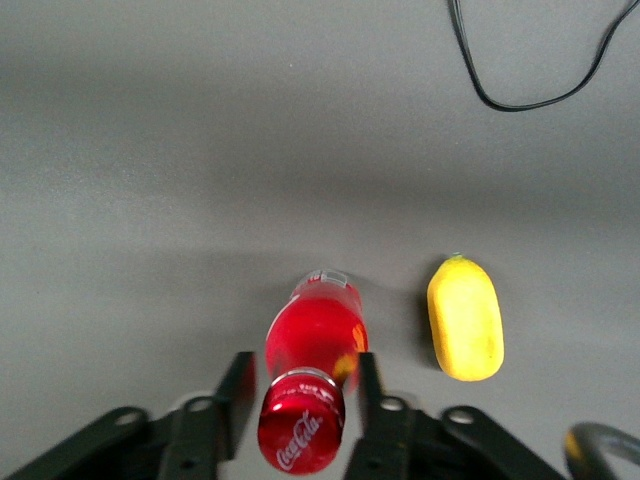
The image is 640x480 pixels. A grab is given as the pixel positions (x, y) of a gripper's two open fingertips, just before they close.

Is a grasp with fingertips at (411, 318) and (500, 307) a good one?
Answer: Yes

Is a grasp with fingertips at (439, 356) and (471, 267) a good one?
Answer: No

